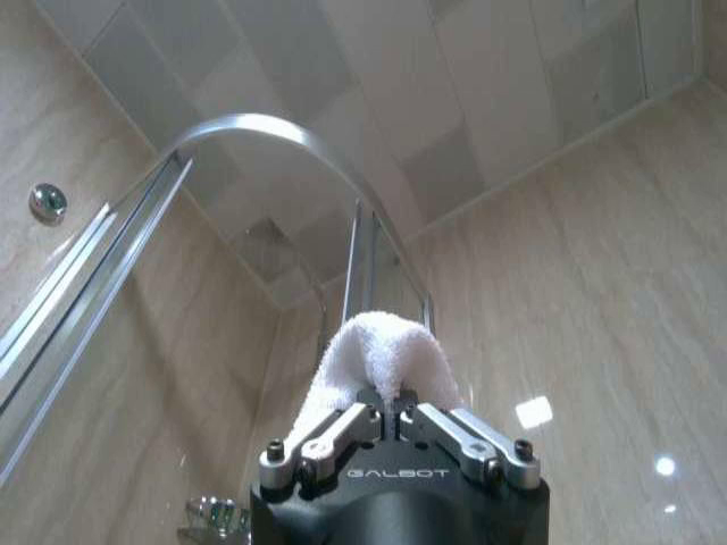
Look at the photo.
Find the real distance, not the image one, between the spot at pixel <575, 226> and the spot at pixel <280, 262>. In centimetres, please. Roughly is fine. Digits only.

115

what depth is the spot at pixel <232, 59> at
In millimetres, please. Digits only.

1394

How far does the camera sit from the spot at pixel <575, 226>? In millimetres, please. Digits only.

1308

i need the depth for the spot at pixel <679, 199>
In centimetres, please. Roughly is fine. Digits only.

115

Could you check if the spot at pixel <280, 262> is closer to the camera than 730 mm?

no

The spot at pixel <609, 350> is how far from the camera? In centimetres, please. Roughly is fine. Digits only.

103

